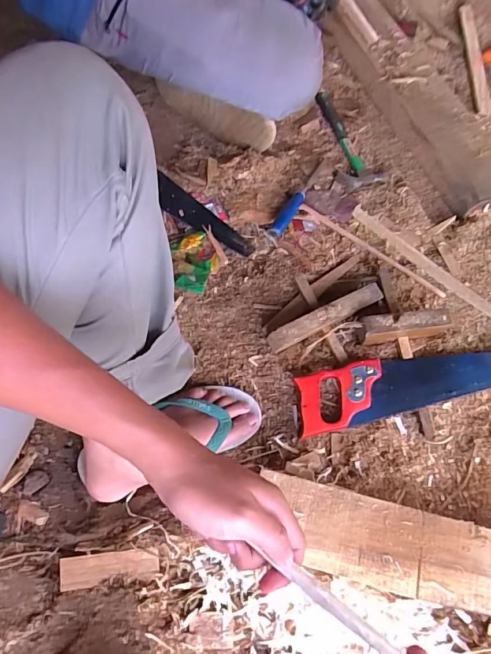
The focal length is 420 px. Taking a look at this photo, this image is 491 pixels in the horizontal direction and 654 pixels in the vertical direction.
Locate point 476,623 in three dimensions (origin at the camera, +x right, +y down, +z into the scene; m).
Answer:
(0.282, 0.364, 0.512)

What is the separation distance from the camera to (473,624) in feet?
1.678

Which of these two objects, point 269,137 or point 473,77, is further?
point 473,77

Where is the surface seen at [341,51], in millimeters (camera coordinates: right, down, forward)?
(214, -615, 929)

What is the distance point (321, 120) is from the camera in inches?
32.88

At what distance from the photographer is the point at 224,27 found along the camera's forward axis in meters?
0.612

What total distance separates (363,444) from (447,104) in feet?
2.165

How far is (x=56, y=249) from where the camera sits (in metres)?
0.325

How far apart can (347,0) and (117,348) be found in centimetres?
79.3

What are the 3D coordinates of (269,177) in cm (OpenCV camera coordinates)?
(4.5, -28.2, 78.3)

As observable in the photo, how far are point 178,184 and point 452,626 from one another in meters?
0.783

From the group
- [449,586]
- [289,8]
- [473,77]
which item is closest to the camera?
[449,586]

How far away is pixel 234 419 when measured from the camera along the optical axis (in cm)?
60.0

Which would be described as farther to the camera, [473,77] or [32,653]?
[473,77]

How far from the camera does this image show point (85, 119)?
0.312 metres

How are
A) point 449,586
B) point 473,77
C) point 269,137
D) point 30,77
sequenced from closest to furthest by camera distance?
point 30,77 → point 449,586 → point 269,137 → point 473,77

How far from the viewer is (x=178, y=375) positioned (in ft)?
1.585

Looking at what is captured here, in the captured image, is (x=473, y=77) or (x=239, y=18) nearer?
(x=239, y=18)

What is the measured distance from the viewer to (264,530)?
27.6 cm

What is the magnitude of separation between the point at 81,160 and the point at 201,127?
23.91 inches

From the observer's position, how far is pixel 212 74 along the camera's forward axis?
667 millimetres

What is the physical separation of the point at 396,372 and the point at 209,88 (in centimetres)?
56.0

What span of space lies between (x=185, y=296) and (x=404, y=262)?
37.8cm
